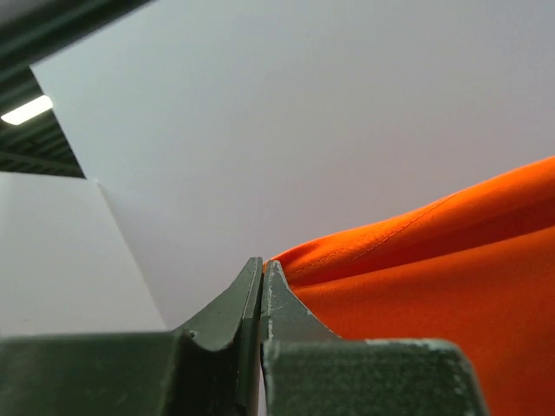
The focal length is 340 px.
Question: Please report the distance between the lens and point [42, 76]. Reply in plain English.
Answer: Along the camera's viewing axis, point [42, 76] is 60.8cm out.

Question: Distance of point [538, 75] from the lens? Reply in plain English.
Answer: Measured from the camera, point [538, 75] is 49.0cm away.

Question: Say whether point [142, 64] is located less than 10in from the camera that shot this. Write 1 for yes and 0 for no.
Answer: 0

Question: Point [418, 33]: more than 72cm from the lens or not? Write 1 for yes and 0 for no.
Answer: 0

